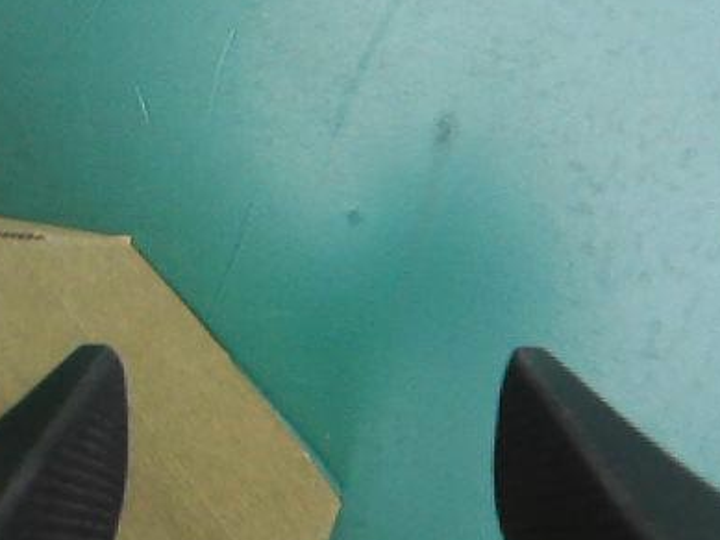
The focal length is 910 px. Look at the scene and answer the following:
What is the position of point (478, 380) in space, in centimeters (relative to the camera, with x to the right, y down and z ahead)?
(3.5, 3.2, 27.8)

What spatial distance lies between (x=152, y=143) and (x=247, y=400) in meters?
0.09

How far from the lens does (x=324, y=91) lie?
0.898 ft

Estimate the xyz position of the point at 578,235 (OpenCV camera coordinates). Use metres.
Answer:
(0.063, -0.010, 0.270)

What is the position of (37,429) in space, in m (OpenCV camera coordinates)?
(-0.033, 0.016, 0.095)

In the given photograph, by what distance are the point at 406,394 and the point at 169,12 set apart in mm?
138

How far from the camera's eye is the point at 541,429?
4.17 inches

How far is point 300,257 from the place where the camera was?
280mm

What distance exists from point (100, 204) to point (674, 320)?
0.17 metres

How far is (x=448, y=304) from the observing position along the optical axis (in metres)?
0.28

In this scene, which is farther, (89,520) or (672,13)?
(672,13)

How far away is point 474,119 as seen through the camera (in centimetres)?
26.9

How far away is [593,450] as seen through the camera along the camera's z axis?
0.10 meters

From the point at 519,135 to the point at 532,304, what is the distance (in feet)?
0.16

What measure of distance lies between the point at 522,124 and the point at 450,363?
0.242 feet

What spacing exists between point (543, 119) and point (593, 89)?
0.053ft

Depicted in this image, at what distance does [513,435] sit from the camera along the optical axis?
0.382 ft

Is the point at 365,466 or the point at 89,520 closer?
the point at 89,520

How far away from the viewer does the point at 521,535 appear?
11.6cm

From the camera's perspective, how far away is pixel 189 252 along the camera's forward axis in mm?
284

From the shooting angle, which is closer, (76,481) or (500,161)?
(76,481)
